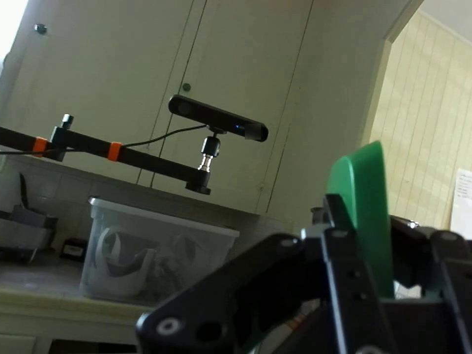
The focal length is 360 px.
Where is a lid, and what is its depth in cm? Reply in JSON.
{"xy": [100, 203], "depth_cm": 98.9}
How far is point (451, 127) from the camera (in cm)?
246.3
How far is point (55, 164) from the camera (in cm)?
135.3
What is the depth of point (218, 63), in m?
1.439
